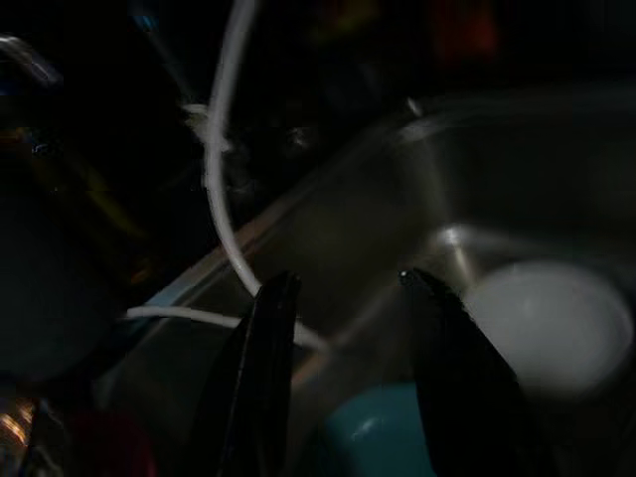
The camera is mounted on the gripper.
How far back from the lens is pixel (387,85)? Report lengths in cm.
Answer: 55.0 cm
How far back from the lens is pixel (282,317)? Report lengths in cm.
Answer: 8.4 cm
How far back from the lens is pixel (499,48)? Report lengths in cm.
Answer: 52.7 cm
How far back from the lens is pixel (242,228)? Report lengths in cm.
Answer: 44.6 cm
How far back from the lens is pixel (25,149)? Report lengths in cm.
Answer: 34.3 cm
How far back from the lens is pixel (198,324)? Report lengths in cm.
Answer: 41.5 cm
